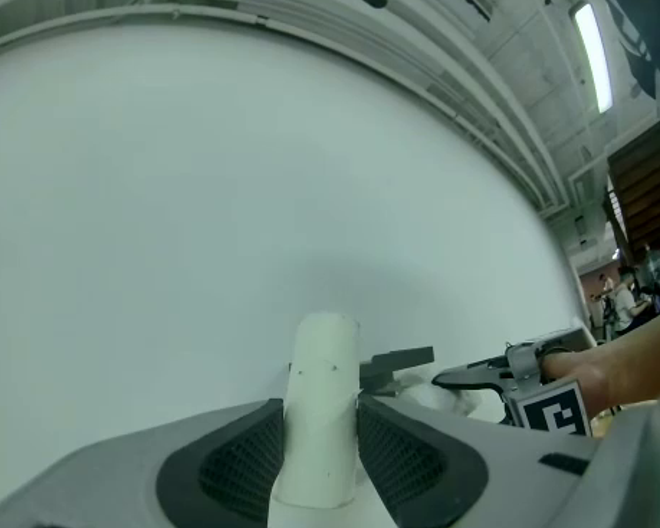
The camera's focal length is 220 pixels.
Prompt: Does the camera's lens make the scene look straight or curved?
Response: The wide-angle lens makes the scene look strongly curved.

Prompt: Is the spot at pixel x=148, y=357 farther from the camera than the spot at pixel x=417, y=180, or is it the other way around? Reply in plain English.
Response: Between the spot at pixel x=148, y=357 and the spot at pixel x=417, y=180, the one lying at greater depth is the spot at pixel x=417, y=180.

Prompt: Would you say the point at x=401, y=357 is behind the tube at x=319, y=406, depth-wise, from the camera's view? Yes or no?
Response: Yes.

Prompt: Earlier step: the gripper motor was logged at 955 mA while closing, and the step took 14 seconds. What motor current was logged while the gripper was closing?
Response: The logged motor current was 955 mA.

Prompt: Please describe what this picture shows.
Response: A gripper's two dark textured fingers are on either side of a whitish cylinder in front of a large pale surface, while a person's hand holds another gripper device on the right and people are visible in the background.

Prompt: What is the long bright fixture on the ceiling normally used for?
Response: It is normally used to light the room.

